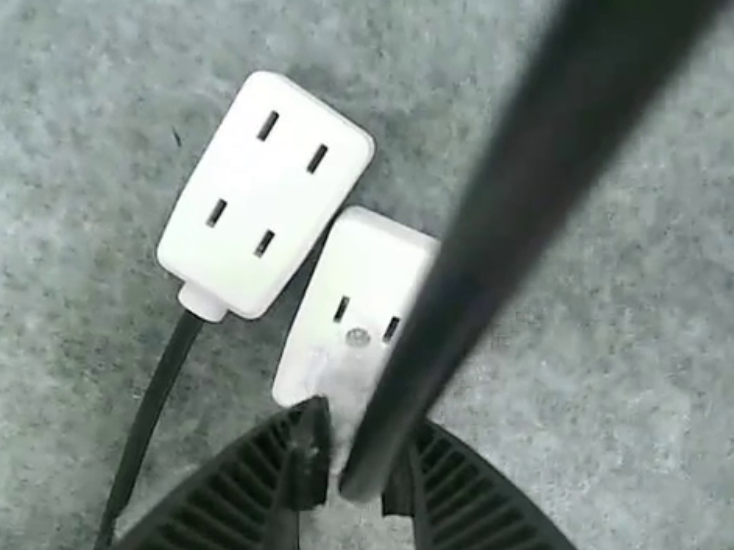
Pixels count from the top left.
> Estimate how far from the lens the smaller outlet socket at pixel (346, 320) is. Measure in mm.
The smaller outlet socket at pixel (346, 320) sits about 162mm away.
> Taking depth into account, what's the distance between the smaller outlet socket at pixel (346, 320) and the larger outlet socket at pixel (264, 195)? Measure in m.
~0.033m
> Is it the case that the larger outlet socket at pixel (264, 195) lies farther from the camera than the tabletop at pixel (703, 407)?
no
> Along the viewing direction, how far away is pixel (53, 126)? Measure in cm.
Around 17.3cm.
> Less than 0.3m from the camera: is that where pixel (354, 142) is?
yes
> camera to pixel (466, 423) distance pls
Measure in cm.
Estimated at 18.5cm.
